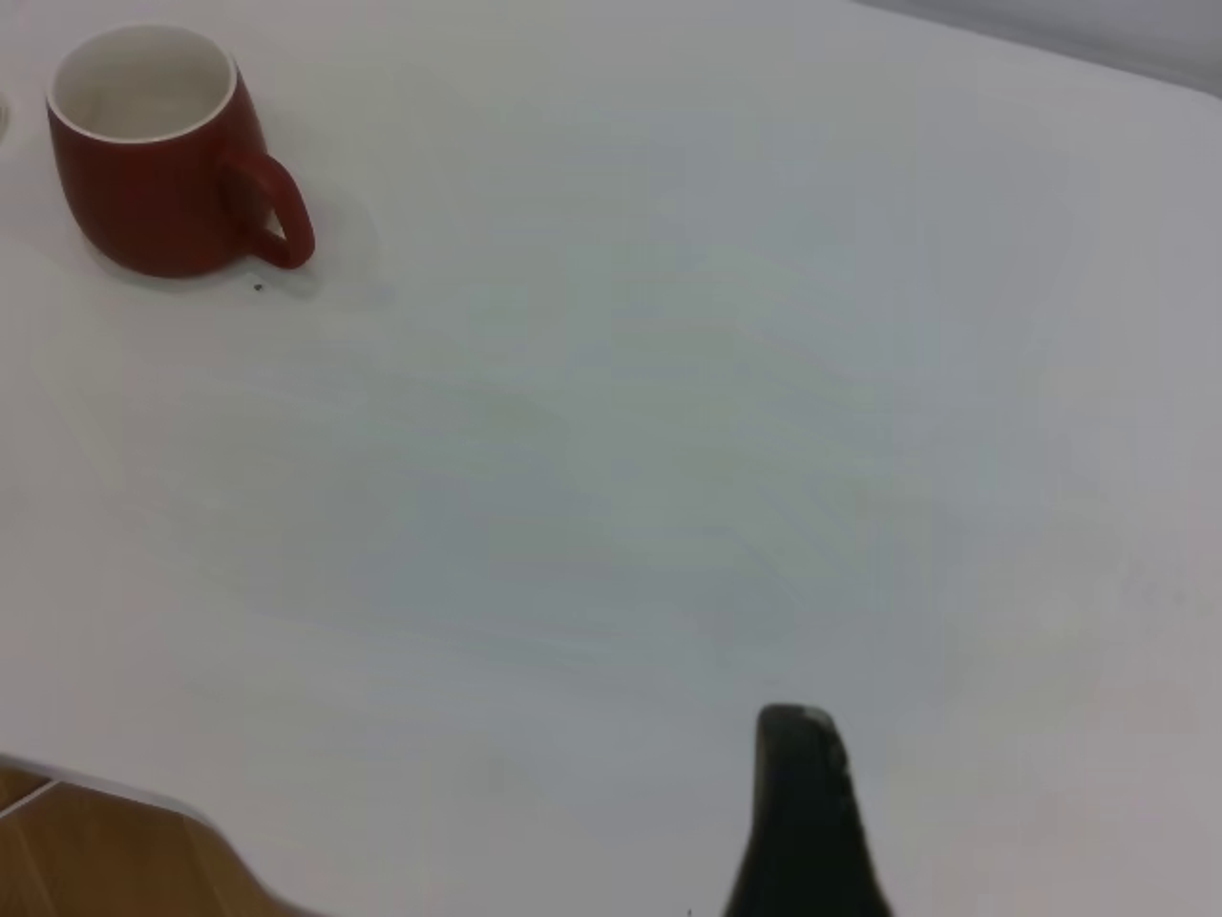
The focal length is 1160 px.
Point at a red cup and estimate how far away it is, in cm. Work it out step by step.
Location: (163, 163)
Edges: (71, 213), (258, 120)
Size in pixels = sqrt((258 - 71)^2 + (213 - 120)^2) = 209 px
Physical size: about 9.5 cm
Depth = focal length * physical size / size in pixels = 1160 * 9.5 / 209 = 52.7 cm
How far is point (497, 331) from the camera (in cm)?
57.0
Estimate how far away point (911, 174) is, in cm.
65.0
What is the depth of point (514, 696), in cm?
47.7
